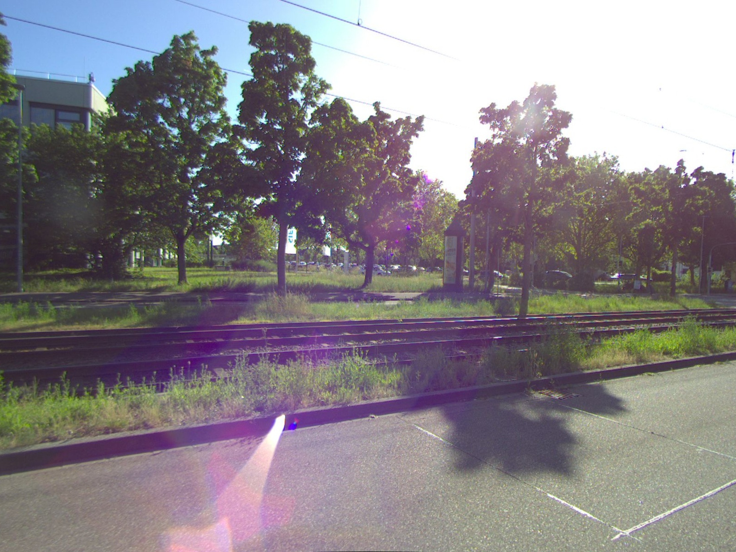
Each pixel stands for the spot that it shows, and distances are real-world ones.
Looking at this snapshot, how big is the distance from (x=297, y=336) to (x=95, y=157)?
2284 centimetres

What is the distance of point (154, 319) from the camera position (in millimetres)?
11490

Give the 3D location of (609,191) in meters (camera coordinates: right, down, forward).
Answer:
(24.37, -8.19, 45.43)

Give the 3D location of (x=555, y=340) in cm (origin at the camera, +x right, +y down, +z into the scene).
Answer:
(324, 108, 779)

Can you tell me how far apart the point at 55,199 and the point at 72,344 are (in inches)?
920

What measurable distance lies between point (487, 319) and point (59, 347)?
39.3 ft

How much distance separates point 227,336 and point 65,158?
2470 centimetres

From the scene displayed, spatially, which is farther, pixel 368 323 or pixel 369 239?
pixel 369 239

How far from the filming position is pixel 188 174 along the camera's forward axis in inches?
1058

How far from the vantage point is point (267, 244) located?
5149cm

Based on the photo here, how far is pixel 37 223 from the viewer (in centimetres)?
2756

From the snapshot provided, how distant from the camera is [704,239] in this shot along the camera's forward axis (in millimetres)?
52190

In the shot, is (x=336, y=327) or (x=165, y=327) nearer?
(x=165, y=327)

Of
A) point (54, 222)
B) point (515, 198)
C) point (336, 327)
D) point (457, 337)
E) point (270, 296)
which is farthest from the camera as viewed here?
point (54, 222)

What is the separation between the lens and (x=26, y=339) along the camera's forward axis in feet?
29.7

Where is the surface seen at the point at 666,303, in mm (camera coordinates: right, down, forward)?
(15596, 1369, 23489)

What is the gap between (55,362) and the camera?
24.3 ft

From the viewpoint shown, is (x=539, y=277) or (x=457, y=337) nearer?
(x=457, y=337)

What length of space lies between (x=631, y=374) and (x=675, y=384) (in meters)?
0.65

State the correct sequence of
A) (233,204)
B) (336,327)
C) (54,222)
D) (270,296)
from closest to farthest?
1. (336,327)
2. (270,296)
3. (233,204)
4. (54,222)

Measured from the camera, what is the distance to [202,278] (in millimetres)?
29437

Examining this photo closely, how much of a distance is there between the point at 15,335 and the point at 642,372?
12.0 m

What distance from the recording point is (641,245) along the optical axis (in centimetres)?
4653
